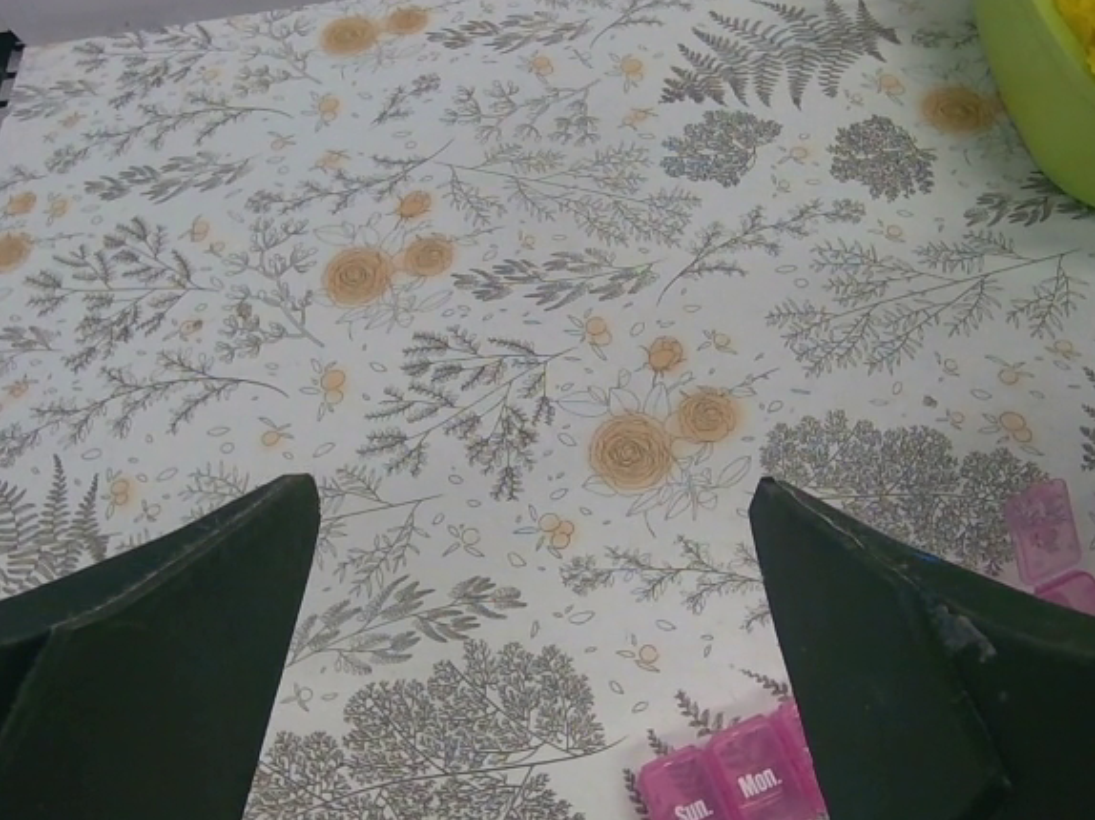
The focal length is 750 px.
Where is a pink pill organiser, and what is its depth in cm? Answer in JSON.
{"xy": [1038, 513], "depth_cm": 32.6}
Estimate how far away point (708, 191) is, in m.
0.42
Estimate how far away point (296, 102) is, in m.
0.48
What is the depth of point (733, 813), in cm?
26.7
